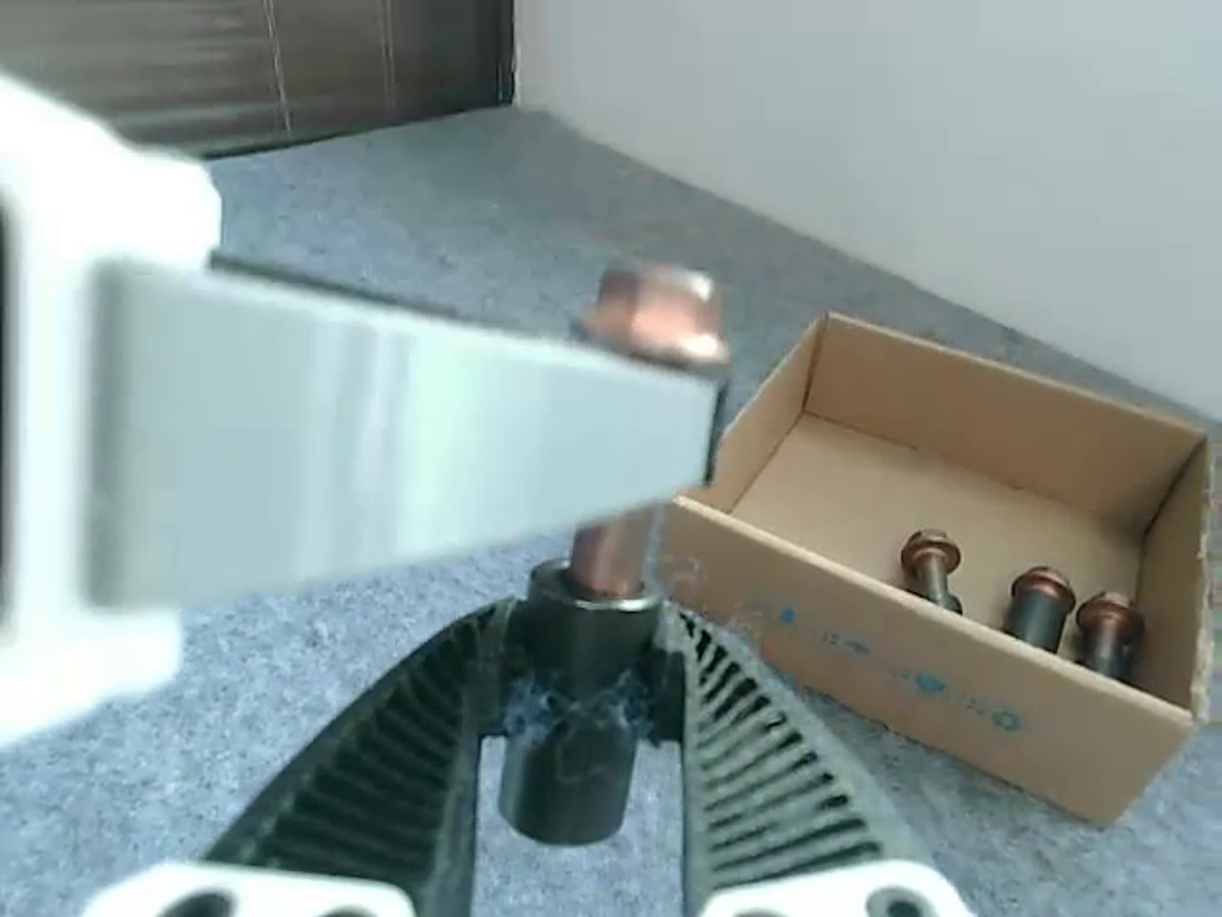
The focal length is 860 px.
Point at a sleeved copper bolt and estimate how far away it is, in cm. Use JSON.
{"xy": [930, 554], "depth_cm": 30.8}
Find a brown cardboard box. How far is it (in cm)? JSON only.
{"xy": [884, 434], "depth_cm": 37.6}
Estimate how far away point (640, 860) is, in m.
0.235
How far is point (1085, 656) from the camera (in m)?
0.286
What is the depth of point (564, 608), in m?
0.108
